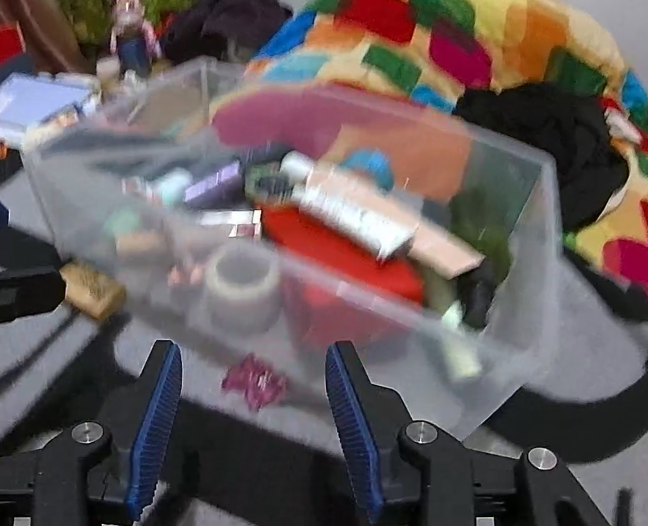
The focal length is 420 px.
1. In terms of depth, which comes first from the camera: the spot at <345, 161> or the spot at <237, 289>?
Going with the spot at <237, 289>.
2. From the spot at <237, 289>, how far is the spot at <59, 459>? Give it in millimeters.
That's roughly 106 mm.
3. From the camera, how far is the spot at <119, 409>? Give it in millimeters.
Maybe 78 mm.
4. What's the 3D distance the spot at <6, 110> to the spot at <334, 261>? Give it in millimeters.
881 mm
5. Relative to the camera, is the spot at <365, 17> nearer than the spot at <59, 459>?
no
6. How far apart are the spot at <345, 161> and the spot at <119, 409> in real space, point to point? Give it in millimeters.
It's about 225 mm.
